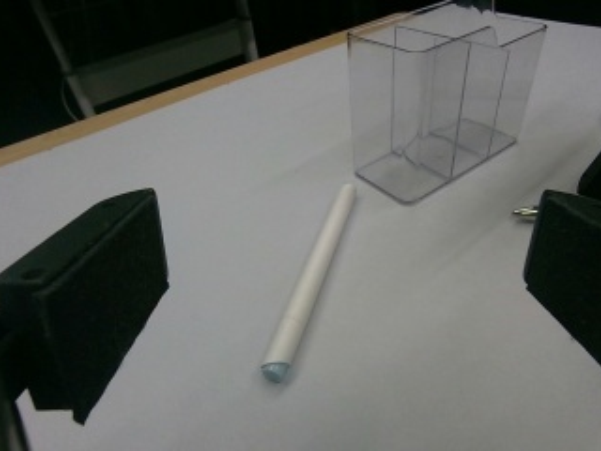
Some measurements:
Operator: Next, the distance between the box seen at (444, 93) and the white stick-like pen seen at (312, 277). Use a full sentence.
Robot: The distance separating the box seen at (444, 93) and the white stick-like pen seen at (312, 277) is roughly 131 mm.
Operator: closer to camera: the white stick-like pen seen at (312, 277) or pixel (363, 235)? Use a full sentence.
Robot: Looking at the white stick-like pen seen at (312, 277) and pixel (363, 235), the camera sits closer to the white stick-like pen seen at (312, 277).
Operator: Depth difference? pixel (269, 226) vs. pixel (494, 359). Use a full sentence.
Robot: The difference in camera distance, pixel (269, 226) minus pixel (494, 359), is 95 mm.
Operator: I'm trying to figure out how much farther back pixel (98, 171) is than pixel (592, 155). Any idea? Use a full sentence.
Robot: The front-to-back separation from pixel (592, 155) back to pixel (98, 171) is 76 mm.
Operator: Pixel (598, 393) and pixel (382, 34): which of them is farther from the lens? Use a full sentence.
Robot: As for pixel (598, 393) and pixel (382, 34), the farther away is pixel (382, 34).
